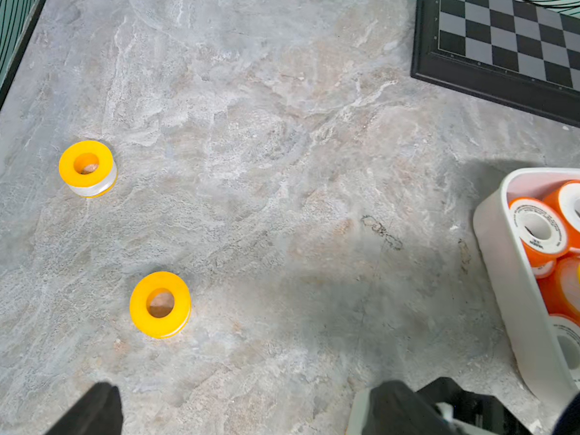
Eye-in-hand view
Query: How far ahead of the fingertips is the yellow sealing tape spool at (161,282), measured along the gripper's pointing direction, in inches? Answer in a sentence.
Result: Depth-wise, along the approach, the yellow sealing tape spool at (161,282) lies in front of the fingers by 8.1 inches.
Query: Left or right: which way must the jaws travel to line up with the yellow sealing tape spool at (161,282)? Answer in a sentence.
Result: Aligning the TCP with the yellow sealing tape spool at (161,282) requires a shift to the left.
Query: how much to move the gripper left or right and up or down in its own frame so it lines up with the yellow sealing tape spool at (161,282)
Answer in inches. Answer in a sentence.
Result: To line the gripper up with the yellow sealing tape spool at (161,282) in its own frame, it should move 3.5 inches to the left and 5.1 inches down.
